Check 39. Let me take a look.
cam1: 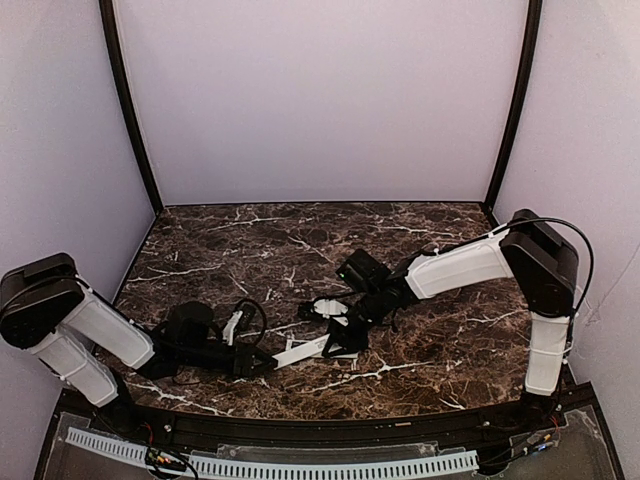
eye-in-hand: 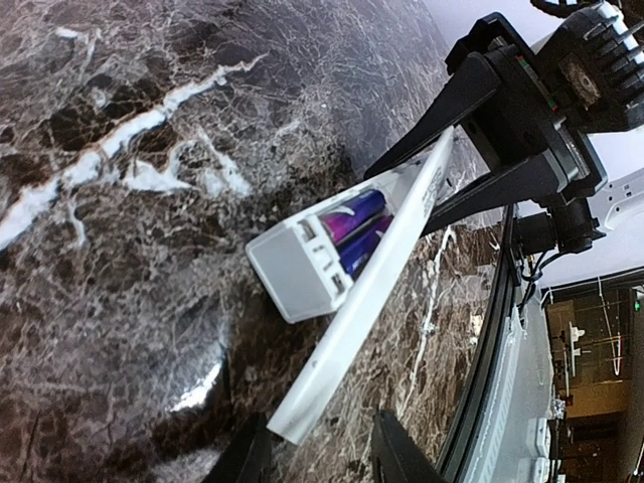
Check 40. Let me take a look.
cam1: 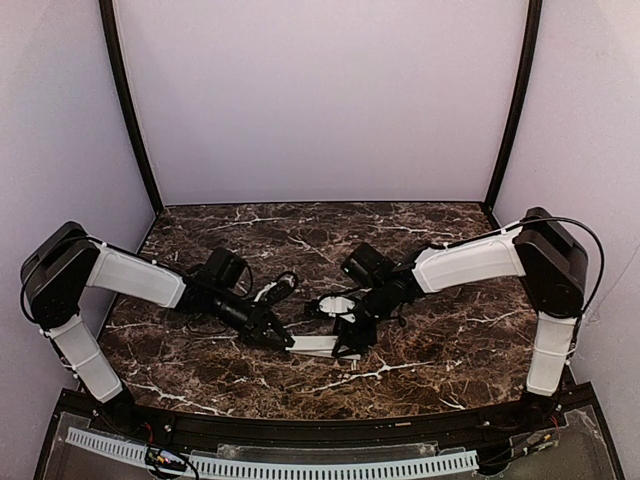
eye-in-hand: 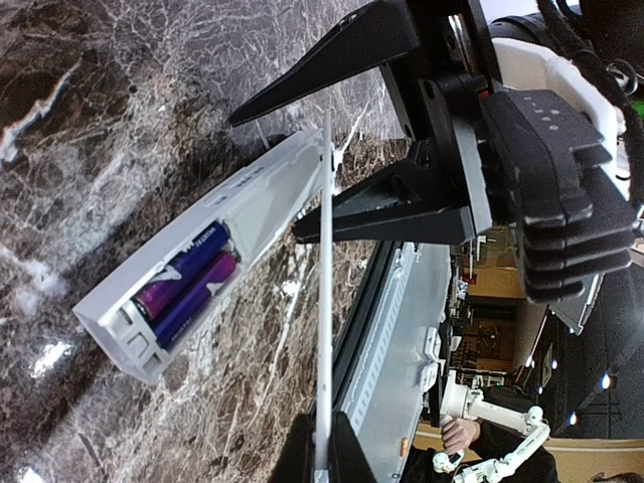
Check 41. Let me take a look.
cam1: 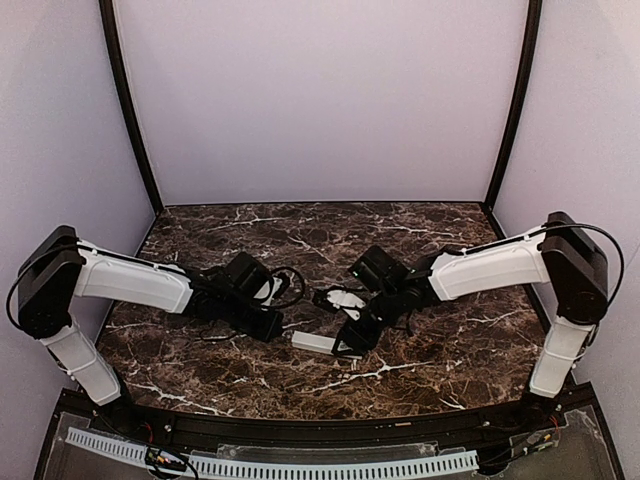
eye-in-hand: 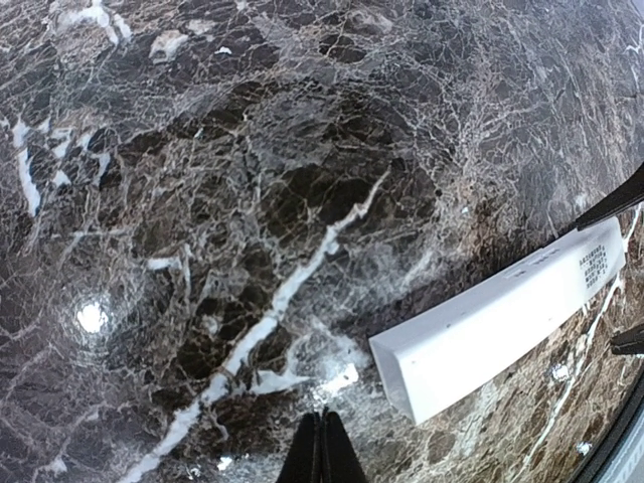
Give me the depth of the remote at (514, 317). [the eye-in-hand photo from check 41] roughly 4.3 in
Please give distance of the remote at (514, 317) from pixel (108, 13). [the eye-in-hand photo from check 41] roughly 7.8 in
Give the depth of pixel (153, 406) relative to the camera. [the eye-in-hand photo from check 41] roughly 4.0 in
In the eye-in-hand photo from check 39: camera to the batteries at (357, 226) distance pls roughly 4.6 in
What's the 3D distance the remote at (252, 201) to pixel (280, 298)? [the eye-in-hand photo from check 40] roughly 3.1 in
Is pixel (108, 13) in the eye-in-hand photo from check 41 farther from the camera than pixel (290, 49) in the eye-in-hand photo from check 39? no
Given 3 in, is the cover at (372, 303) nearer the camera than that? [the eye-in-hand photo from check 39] no
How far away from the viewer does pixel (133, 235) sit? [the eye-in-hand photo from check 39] roughly 3.2 in
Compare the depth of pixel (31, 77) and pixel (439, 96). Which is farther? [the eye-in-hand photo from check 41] pixel (439, 96)
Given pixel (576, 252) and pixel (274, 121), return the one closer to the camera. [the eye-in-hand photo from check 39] pixel (274, 121)
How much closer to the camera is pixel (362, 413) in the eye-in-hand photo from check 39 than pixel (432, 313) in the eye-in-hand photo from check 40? 21.5 in
